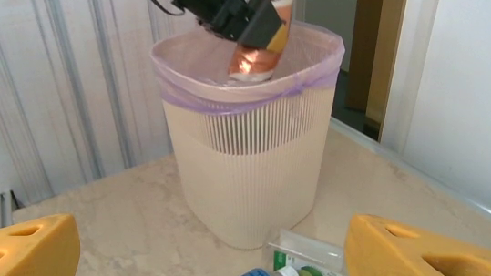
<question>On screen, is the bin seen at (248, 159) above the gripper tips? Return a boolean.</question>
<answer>True.</answer>
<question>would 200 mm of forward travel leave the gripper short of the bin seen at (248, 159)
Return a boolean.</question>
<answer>true</answer>
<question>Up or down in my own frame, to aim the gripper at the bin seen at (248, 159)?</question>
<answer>You'd move down.</answer>
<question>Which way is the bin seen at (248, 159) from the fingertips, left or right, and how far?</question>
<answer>Maybe 4.7 cm to the right.</answer>
